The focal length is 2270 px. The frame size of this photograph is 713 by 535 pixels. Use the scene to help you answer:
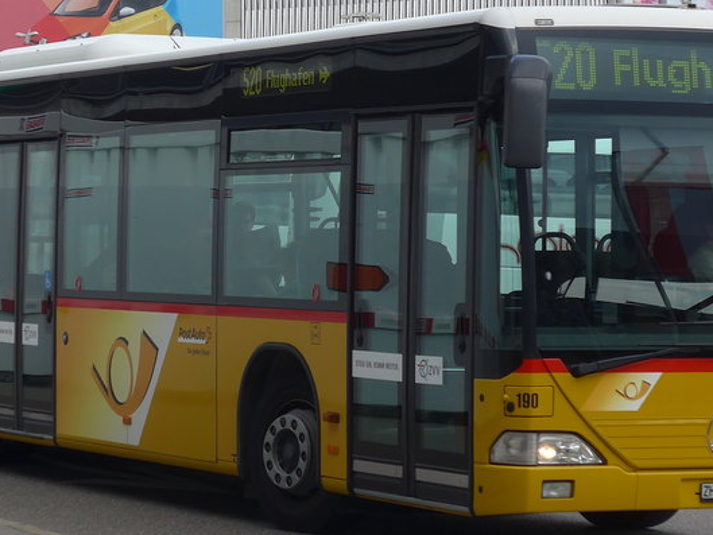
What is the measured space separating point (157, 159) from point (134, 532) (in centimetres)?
250

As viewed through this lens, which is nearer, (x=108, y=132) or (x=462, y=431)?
(x=462, y=431)

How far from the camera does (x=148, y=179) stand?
47.3ft

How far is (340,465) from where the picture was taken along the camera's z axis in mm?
12282

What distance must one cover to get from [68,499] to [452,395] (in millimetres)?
4506

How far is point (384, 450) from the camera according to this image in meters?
12.0

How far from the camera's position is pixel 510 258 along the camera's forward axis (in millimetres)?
11210

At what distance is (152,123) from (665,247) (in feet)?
14.1

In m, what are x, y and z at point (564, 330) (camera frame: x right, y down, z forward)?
(1.02, 0.31, 11.22)

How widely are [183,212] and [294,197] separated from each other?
1347 millimetres

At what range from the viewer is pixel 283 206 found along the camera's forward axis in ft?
42.5

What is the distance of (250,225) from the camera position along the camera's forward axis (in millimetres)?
13261

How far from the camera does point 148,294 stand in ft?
47.1

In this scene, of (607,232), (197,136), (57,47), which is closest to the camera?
(607,232)

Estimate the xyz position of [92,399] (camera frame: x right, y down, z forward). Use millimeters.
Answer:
(-1758, 879, 15092)

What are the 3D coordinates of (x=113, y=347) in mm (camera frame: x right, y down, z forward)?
(-1586, 520, 14818)

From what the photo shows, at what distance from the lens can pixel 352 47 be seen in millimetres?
12469

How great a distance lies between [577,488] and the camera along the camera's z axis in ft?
36.7

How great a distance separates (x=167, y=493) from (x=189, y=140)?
2789 mm

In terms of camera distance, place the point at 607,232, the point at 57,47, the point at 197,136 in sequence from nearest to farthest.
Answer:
the point at 607,232 < the point at 197,136 < the point at 57,47

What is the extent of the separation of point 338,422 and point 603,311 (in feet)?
5.77

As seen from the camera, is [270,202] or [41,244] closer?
[270,202]

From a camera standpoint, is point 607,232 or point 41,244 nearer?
point 607,232
